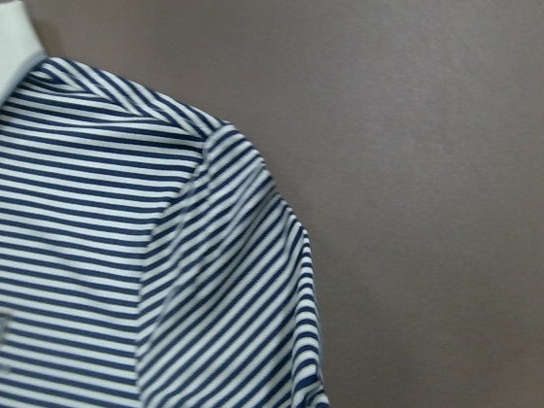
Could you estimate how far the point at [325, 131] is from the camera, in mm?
246
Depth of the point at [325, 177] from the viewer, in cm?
24.0
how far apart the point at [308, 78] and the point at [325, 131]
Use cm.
3.4
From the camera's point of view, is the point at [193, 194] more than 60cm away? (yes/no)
no
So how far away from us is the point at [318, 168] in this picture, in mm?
242
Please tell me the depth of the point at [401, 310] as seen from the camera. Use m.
0.221
